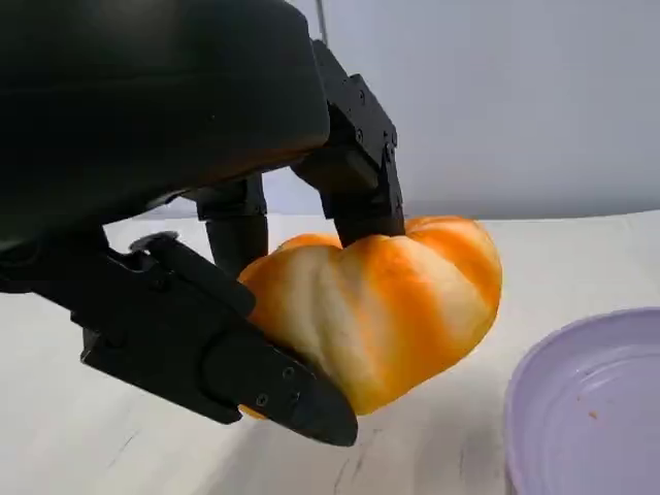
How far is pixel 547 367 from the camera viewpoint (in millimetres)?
207

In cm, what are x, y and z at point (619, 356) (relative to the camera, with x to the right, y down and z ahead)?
(15.2, 5.8, 21.5)

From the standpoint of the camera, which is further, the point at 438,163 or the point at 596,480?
the point at 438,163

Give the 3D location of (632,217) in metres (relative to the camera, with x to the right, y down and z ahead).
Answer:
(0.283, -0.031, 0.383)

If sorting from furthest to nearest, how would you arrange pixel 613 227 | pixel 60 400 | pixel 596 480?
1. pixel 613 227
2. pixel 60 400
3. pixel 596 480

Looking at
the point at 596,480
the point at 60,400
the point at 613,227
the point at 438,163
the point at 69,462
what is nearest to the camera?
the point at 596,480

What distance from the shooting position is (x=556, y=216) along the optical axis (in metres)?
0.427

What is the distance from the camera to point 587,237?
0.361 metres

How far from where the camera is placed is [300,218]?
19.05 inches

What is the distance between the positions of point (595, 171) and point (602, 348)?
0.245 metres

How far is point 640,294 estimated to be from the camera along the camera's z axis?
27.9 cm

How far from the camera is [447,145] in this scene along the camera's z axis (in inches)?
16.51

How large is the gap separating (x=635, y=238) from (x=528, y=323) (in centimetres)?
16.3

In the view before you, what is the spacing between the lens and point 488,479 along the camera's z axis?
17.6cm

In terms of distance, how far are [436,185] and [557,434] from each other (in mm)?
306

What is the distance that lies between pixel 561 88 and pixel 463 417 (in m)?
0.313

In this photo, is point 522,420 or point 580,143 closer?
point 522,420

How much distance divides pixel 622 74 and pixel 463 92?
13.2 centimetres

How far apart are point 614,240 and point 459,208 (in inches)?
5.96

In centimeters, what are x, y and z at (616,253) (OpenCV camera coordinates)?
(23.1, 0.3, 33.1)

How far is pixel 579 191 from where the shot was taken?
408mm

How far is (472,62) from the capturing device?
372 millimetres

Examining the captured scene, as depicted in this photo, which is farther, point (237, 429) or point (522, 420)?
point (237, 429)
